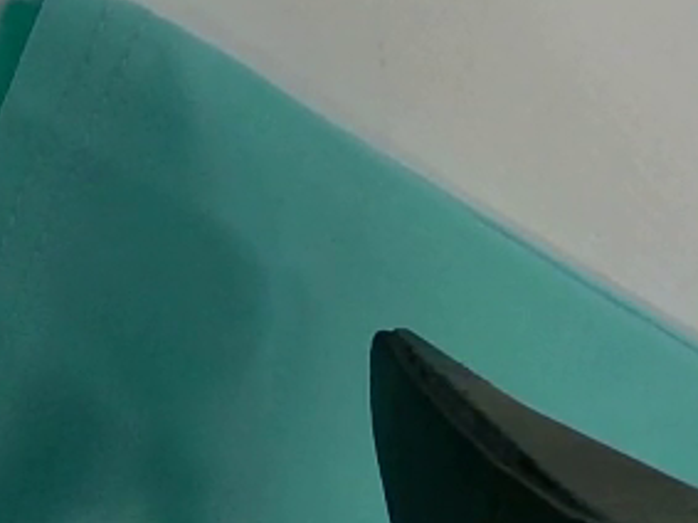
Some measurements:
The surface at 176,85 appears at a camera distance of 0.16 m.
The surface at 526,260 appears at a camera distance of 0.21 m.
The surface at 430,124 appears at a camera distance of 0.19 m.
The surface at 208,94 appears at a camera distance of 0.16 m.
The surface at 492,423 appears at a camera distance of 0.11 m.
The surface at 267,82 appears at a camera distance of 0.17 m.
